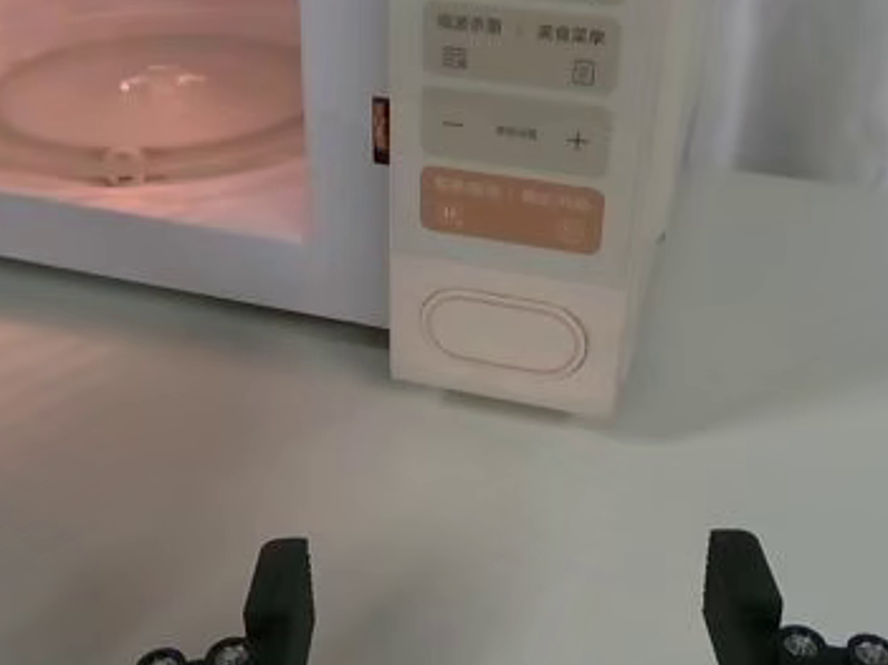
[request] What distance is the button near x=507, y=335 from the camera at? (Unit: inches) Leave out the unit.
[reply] 13.4
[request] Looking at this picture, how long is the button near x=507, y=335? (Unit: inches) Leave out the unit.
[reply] 2.3
